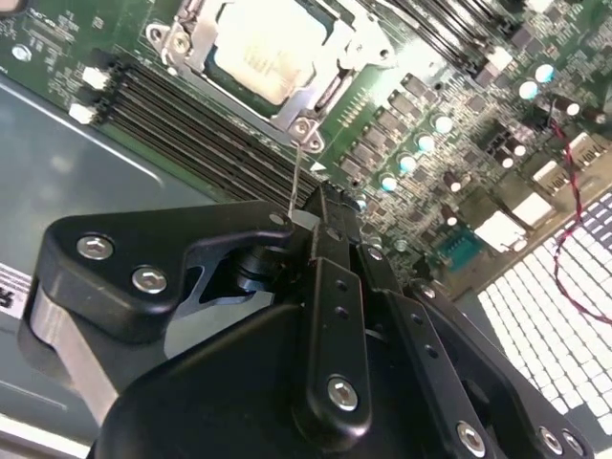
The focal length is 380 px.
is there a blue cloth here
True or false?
False.
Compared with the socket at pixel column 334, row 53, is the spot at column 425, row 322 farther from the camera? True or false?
False.
